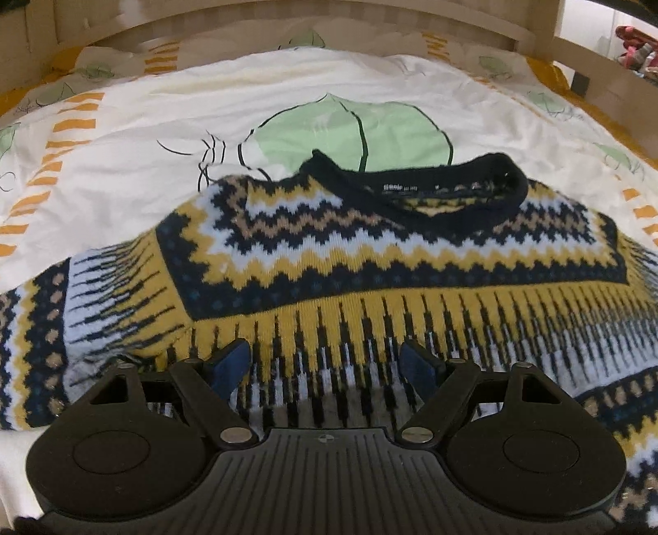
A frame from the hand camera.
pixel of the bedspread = (123, 164)
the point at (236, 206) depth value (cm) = 20
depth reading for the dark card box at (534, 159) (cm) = dark card box not visible
